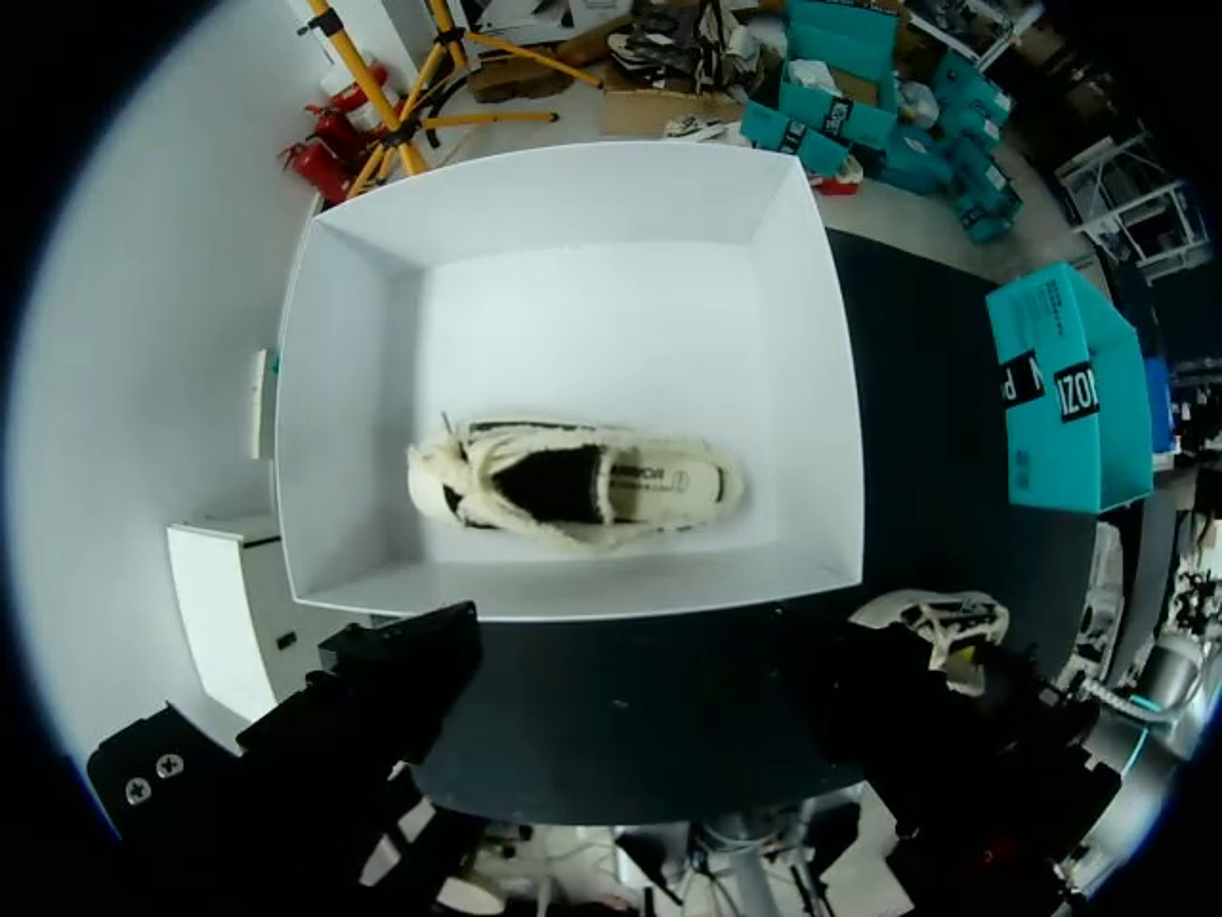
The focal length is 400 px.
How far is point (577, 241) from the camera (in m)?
0.331
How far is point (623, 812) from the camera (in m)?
0.348
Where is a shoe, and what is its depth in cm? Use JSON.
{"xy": [579, 488], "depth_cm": 28.0}
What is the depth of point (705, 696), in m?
0.345
